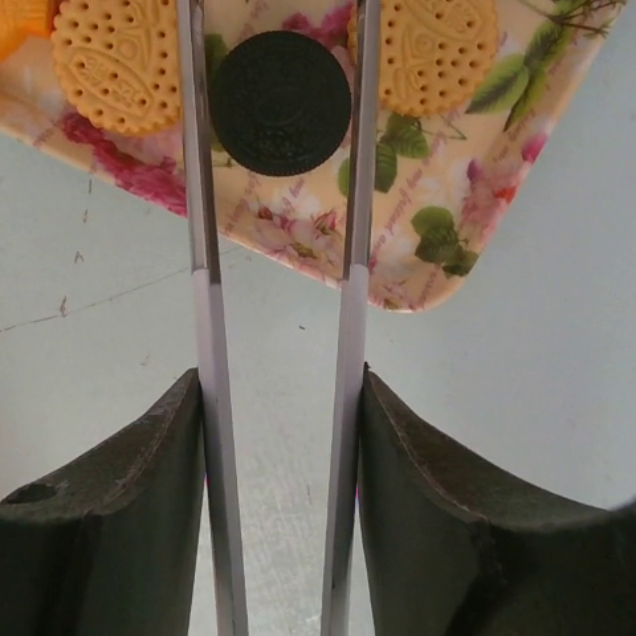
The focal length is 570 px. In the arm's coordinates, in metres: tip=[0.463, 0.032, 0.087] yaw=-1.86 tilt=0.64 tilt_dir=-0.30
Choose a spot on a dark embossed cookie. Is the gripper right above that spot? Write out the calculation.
Dark embossed cookie: at (280, 102)
Going straight down, the gripper lands at: (281, 313)
Gap right in the picture ≈ -0.001 m
Gap up in the picture ≈ 0.075 m
Picture right, in the arm's axes = (cos(yaw), sin(yaw)) = (cos(-1.86), sin(-1.86)) = (-0.285, -0.958)
Picture up, in the arm's axes = (-sin(yaw), cos(yaw)) = (0.958, -0.285)
Move = gap right × picture right + gap up × picture up = -0.001 × (-0.285, -0.958) + 0.075 × (0.958, -0.285) = (0.072, -0.020) m
Goal = tip + move = (0.463, 0.032) + (0.072, -0.020) = (0.535, 0.012) m
Distance to move = √(0.072² + (-0.020)²) = 0.075 m
Lined up (within 0.02 m)? 0.075 ≥ 0.02, so no
